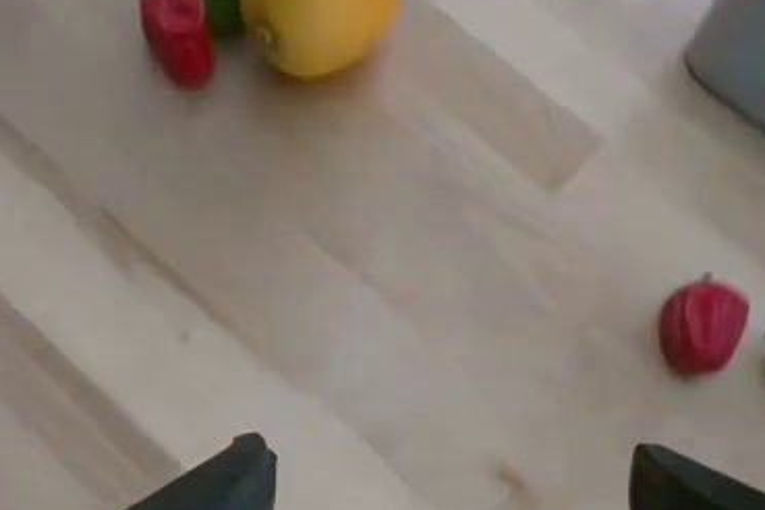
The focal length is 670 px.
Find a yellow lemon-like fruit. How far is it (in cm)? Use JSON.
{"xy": [320, 15], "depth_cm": 25.3}
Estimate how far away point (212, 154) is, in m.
0.269
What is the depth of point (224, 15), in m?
0.283
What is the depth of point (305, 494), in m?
0.226
